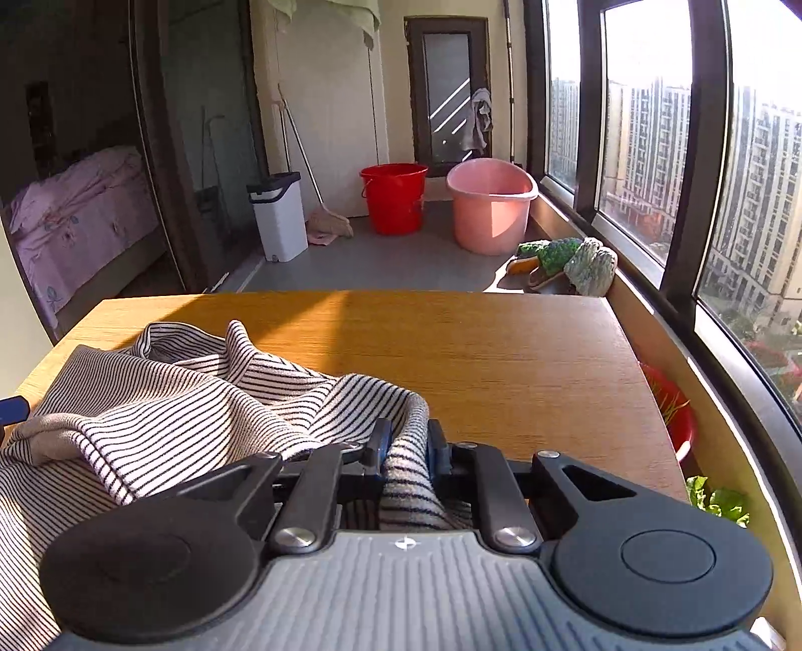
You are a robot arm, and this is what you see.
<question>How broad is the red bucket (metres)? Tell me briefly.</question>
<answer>It measures about 0.27 metres.</answer>
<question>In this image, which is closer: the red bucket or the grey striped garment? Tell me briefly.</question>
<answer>the grey striped garment</answer>
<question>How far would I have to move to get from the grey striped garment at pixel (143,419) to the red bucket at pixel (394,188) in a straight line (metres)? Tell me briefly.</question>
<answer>That's roughly 1.73 metres.</answer>
